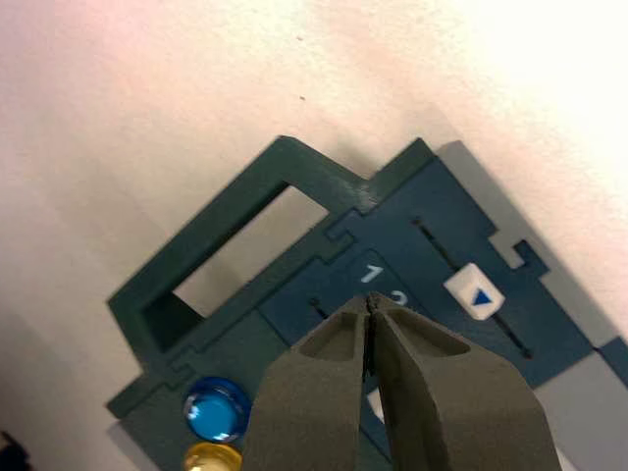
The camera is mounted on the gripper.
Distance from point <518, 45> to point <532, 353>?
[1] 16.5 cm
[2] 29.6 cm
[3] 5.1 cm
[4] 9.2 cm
[1] 16.5 cm
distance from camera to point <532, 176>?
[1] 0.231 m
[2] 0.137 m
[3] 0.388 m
[1] 0.231 m
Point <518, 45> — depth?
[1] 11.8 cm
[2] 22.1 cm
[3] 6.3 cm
[2] 22.1 cm
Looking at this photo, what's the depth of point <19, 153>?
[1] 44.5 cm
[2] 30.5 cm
[2] 30.5 cm
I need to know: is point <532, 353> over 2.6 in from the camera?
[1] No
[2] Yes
[2] Yes
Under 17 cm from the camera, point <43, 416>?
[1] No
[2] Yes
[1] No
